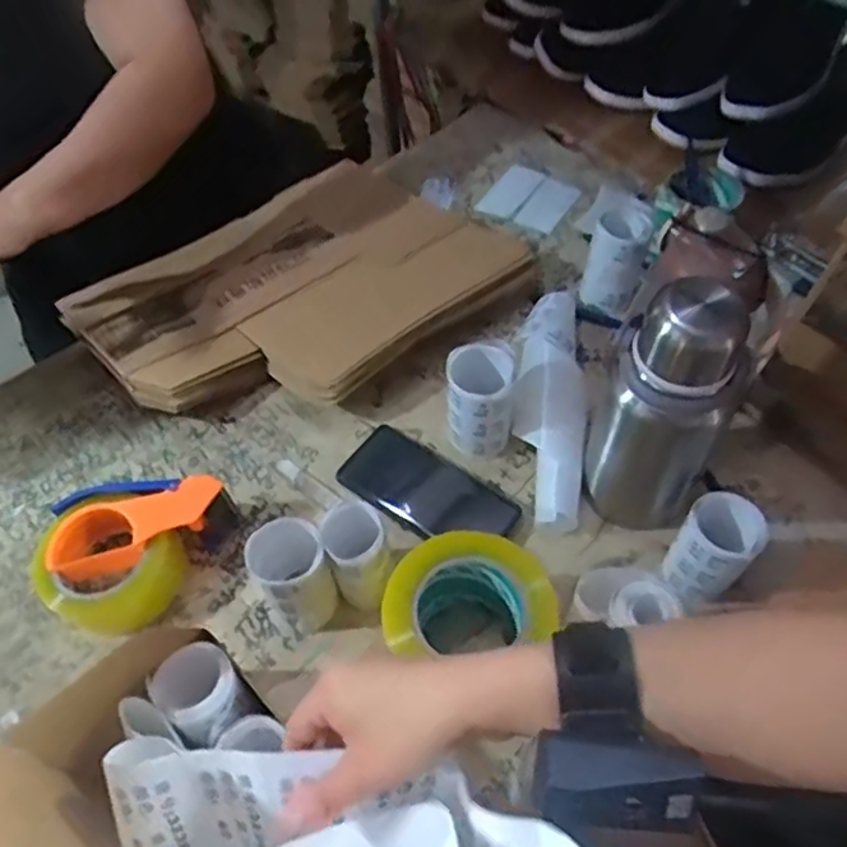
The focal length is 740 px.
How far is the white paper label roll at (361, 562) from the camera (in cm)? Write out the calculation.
Edge pixels: (339, 503), (379, 607)
Real size ≈ 9.0 cm
Size in the image = sqrt((379 - 339)^2 + (607 - 503)^2) = 111 px
Depth = focal length * real size / size in the image = 740 * 9.0 / 111 = 60.0 cm
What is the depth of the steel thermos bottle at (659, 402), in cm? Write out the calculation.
Edge pixels: (722, 282), (603, 519)
Real size ≈ 21.0 cm
Size in the image = sqrt((722 - 603)^2 + (519 - 282)^2) = 265 px
Depth = focal length * real size / size in the image = 740 * 21.0 / 265 = 58.6 cm
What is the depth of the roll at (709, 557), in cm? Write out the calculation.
Edge pixels: (752, 502), (675, 592)
Real size ≈ 9.5 cm
Size in the image = sqrt((752 - 675)^2 + (592 - 502)^2) = 118 px
Depth = focal length * real size / size in the image = 740 * 9.5 / 118 = 59.6 cm
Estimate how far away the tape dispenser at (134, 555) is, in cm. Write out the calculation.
Edge pixels: (37, 545), (221, 545)
Real size ≈ 15.6 cm
Size in the image = 221 - 37 = 184 px
Depth = focal length * real size / size in the image = 740 * 15.6 / 184 = 62.7 cm
